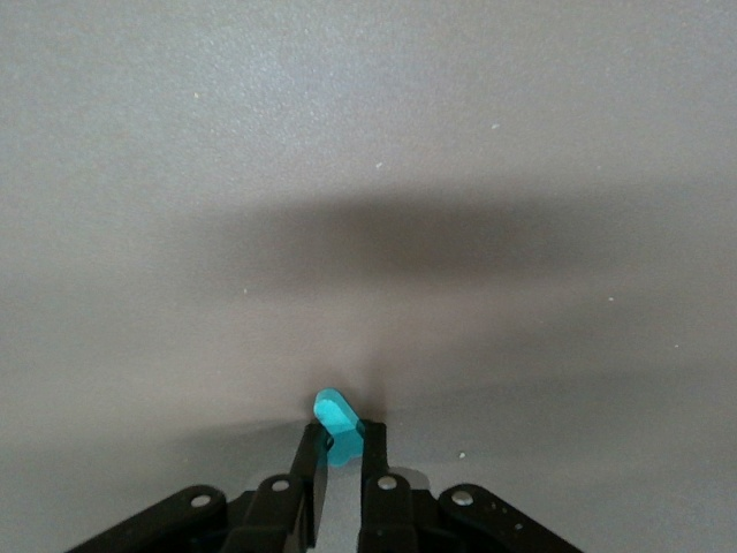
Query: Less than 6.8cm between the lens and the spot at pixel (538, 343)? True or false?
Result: False.
